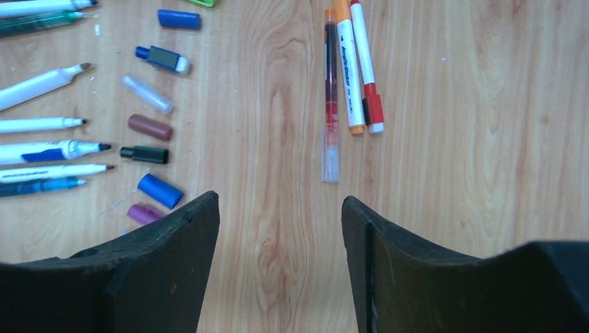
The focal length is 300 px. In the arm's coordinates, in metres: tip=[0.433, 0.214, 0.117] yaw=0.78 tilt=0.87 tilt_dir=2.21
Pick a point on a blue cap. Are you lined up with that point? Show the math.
Blue cap: pixel (164, 193)
Going straight down, the gripper lands at: (266, 184)
Offset right in the image ~ -0.078 m
Offset up in the image ~ -0.005 m
Image right, in the arm's axes = (cos(yaw), sin(yaw)) = (cos(0.78), sin(0.78)) = (0.711, 0.703)
Image up, in the arm's axes = (-sin(yaw), cos(yaw)) = (-0.703, 0.711)
Move = offset right * image right + offset up * image up = -0.078 * (0.711, 0.703) + (-0.005) * (-0.703, 0.711) = (-0.052, -0.058) m
Target = tip + move = (0.433, 0.214) + (-0.052, -0.058) = (0.381, 0.156) m
Length of the move = sqrt((-0.052)**2 + (-0.058)**2) = 0.078 m
Lined up (within 0.02 m)? 0.078 >= 0.02, so no
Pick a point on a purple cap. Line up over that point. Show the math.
Purple cap: pixel (146, 214)
Going straight down, the gripper lands at: (266, 184)
Offset right in the image ~ -0.094 m
Offset up in the image ~ -0.021 m
Image right, in the arm's axes = (cos(yaw), sin(yaw)) = (cos(0.78), sin(0.78)) = (0.711, 0.703)
Image up, in the arm's axes = (-sin(yaw), cos(yaw)) = (-0.703, 0.711)
Move = offset right * image right + offset up * image up = -0.094 * (0.711, 0.703) + (-0.021) * (-0.703, 0.711) = (-0.052, -0.081) m
Target = tip + move = (0.433, 0.214) + (-0.052, -0.081) = (0.381, 0.133) m
Length of the move = sqrt((-0.052)**2 + (-0.081)**2) = 0.096 m
Lined up to begin with (within 0.02 m)? 0.096 >= 0.02, so no
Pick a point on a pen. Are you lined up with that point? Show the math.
Pen: pixel (68, 149)
Going straight down, the gripper lands at: (266, 184)
Offset right in the image ~ -0.147 m
Offset up in the image ~ 0.030 m
Image right, in the arm's axes = (cos(yaw), sin(yaw)) = (cos(0.78), sin(0.78)) = (0.711, 0.703)
Image up, in the arm's axes = (-sin(yaw), cos(yaw)) = (-0.703, 0.711)
Move = offset right * image right + offset up * image up = -0.147 * (0.711, 0.703) + 0.030 * (-0.703, 0.711) = (-0.126, -0.082) m
Target = tip + move = (0.433, 0.214) + (-0.126, -0.082) = (0.307, 0.132) m
Length of the move = sqrt((-0.126)**2 + (-0.082)**2) = 0.150 m
Lined up (within 0.02 m)? 0.150 >= 0.02, so no
